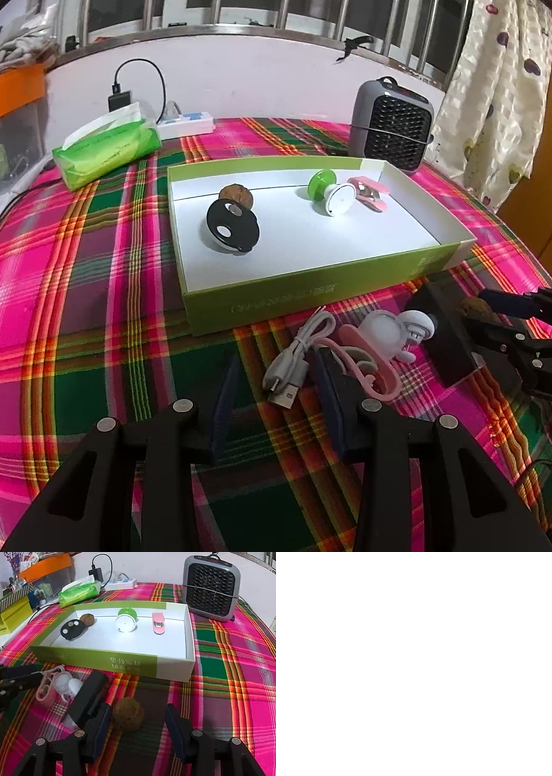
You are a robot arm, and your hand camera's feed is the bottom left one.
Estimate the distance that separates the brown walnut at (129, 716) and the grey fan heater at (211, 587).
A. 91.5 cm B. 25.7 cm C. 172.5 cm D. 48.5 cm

B. 25.7 cm

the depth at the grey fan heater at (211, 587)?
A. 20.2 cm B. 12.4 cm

A. 20.2 cm

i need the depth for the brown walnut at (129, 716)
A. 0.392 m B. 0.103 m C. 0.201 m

B. 0.103 m

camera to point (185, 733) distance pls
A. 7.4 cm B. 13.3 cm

A. 7.4 cm

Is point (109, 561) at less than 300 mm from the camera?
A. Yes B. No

B. No

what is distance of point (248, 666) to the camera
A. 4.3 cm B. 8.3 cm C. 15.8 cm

C. 15.8 cm

